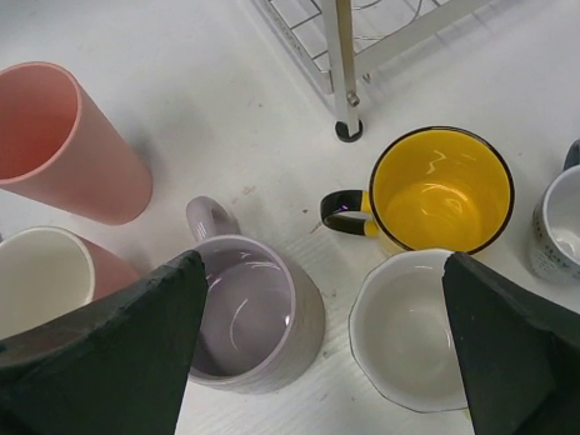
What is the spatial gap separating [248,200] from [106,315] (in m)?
0.314

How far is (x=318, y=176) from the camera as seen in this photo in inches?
15.91

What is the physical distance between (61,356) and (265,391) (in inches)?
11.42

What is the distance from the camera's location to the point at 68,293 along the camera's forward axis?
0.374 m

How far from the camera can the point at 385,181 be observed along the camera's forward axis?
12.94 inches

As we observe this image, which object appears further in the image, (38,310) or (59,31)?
(59,31)

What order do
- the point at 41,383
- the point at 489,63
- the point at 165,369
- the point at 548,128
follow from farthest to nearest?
1. the point at 489,63
2. the point at 548,128
3. the point at 165,369
4. the point at 41,383

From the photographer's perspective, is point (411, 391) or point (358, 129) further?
point (358, 129)

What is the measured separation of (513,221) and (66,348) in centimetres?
34.9

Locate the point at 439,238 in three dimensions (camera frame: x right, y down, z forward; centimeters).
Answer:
(11.4, 1.6, 36.3)

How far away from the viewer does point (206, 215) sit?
12.95 inches

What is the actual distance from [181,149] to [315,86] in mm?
131

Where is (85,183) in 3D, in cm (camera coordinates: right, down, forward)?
(-13.7, -2.3, 33.9)

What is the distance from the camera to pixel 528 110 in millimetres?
387

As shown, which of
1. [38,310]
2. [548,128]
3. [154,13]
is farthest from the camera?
[154,13]

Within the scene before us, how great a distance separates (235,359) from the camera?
1.191 ft

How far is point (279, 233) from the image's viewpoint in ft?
1.295

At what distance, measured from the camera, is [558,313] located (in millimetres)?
92

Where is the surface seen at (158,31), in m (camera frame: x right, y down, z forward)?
(-0.130, -0.184, 0.487)

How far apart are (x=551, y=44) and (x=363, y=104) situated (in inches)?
6.85

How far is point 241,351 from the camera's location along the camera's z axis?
364 mm

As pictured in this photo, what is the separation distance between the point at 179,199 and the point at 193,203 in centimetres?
9.0
